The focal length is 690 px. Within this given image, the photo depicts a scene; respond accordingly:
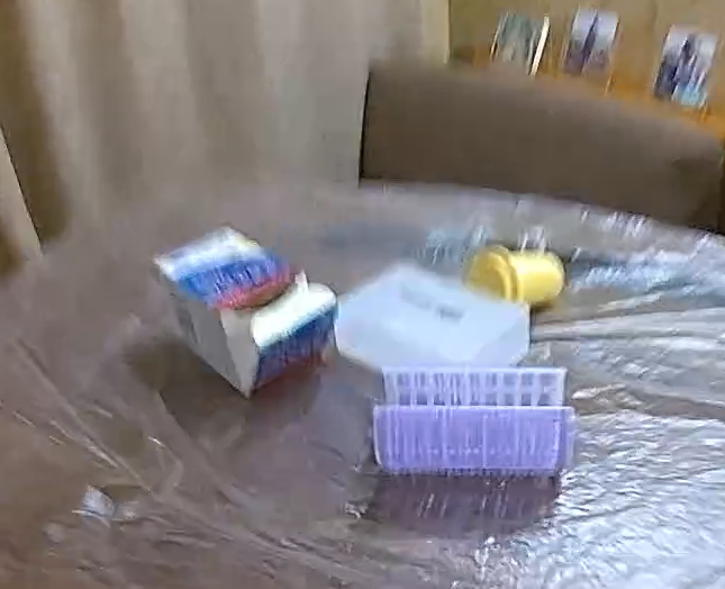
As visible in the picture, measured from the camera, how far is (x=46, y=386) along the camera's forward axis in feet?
1.13

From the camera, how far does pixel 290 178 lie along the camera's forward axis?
1.68 metres

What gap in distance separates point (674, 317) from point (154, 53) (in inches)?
51.32

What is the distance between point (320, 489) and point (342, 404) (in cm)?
5.2

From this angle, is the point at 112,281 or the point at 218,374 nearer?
the point at 218,374

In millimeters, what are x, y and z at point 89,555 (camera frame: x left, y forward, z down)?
(108, 240, 94)

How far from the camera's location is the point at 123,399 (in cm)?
32.4

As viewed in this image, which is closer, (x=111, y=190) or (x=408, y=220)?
(x=408, y=220)

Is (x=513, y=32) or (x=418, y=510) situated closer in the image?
(x=418, y=510)

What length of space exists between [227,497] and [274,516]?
0.91 inches

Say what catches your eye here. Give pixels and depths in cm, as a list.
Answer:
- lilac ribbed plastic holder [474,423]: 24.0 cm

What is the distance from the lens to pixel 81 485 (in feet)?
0.90

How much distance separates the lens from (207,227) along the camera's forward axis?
0.49m

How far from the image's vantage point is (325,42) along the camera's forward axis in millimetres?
1595

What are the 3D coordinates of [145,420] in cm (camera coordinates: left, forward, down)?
(10.1, 30.8, 5.5)

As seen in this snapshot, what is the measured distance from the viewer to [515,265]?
0.34m

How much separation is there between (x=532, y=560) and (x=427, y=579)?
0.120ft

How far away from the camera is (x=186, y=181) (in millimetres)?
1513
